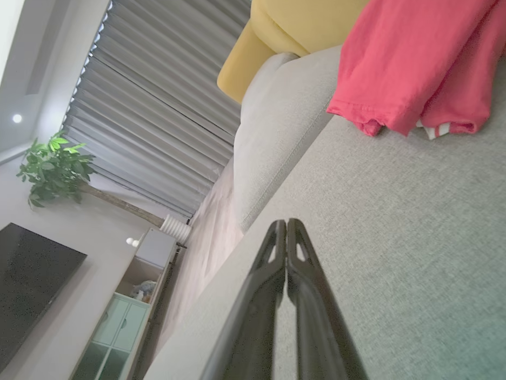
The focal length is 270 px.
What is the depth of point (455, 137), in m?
0.173
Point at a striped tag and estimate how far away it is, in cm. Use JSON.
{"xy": [431, 131], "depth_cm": 18.6}
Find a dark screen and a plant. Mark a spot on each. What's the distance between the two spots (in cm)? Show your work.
Dark screen: at (2, 297), depth ≈ 185.9 cm
Plant: at (53, 165), depth ≈ 270.8 cm
Difference in the image plane ≈ 114.8 cm
Depth difference = 270.8 - 185.9 = 84.9 cm
Straight-line distance = √(difference in the image plane² + depth difference²) = √(114.8² + 84.9²) = 142.8 cm
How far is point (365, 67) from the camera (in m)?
0.241
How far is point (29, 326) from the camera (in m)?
1.840
